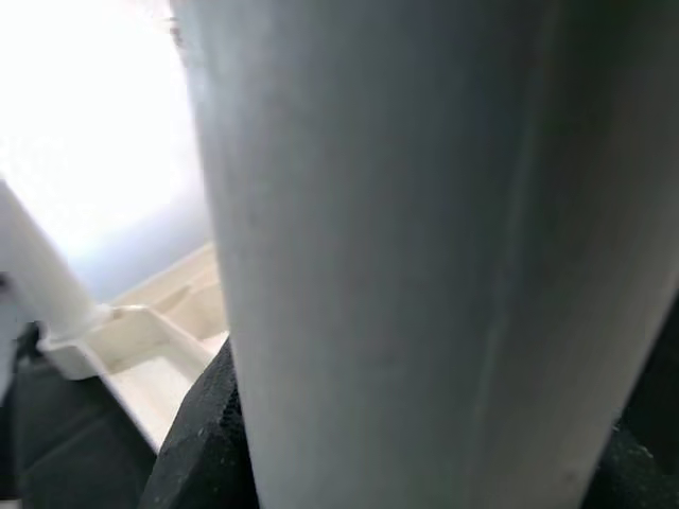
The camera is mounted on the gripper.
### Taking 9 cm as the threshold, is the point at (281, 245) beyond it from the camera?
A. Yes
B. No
B

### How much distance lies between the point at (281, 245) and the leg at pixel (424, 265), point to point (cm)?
1.6 cm

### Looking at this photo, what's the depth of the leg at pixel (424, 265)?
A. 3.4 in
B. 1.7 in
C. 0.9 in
B

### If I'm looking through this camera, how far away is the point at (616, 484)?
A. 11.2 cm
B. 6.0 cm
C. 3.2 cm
B

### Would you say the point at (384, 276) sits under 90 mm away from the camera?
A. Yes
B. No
A

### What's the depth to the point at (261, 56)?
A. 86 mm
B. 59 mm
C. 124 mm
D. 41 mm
D

